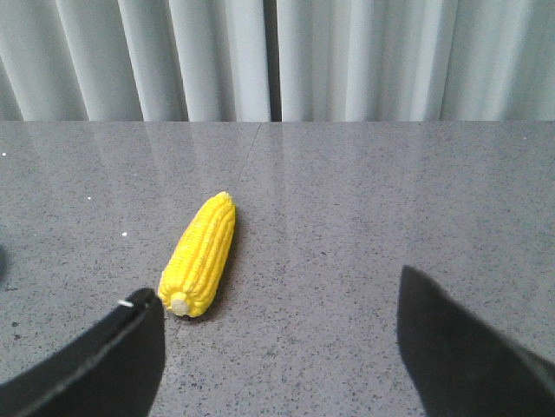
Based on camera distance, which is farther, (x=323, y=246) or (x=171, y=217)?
(x=171, y=217)

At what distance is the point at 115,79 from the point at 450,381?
804 millimetres

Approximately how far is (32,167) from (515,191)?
0.678m

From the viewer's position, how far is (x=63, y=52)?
775mm

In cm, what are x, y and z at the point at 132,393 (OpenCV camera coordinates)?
(-3.1, 4.2, 9.4)

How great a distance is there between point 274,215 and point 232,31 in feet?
1.160

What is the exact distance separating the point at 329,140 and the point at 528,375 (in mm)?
629

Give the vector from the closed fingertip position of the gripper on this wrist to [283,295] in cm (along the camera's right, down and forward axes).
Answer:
(0.5, 5.9, 28.5)

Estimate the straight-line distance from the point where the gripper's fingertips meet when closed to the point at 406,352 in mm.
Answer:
33

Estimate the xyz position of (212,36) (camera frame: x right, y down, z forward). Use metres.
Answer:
(-0.105, -0.273, 0.727)

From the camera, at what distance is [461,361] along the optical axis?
3.23 inches

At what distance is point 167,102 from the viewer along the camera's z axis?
792 mm

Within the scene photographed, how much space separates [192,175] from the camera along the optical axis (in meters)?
0.610

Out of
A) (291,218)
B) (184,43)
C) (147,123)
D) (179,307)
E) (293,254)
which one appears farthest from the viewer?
(147,123)

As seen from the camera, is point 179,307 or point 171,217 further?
point 171,217

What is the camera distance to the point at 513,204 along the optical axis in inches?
19.92

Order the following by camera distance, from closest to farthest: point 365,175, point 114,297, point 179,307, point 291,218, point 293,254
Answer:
1. point 179,307
2. point 114,297
3. point 293,254
4. point 291,218
5. point 365,175

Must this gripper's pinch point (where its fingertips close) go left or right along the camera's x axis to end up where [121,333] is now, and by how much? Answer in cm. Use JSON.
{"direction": "left", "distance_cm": 3.5}

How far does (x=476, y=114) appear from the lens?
0.725 metres

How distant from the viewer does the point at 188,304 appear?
36.2 centimetres

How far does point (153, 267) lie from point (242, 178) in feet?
0.649

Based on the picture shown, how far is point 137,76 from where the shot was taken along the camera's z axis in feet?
2.460

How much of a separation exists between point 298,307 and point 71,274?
237 millimetres

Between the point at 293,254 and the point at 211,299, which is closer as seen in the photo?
the point at 211,299

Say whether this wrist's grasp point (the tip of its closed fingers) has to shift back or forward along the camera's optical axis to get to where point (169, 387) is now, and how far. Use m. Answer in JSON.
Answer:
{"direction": "forward", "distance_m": 0.212}

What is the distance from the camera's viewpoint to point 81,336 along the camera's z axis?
0.289 feet

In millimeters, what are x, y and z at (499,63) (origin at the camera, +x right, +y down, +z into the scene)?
(349, -209, 671)
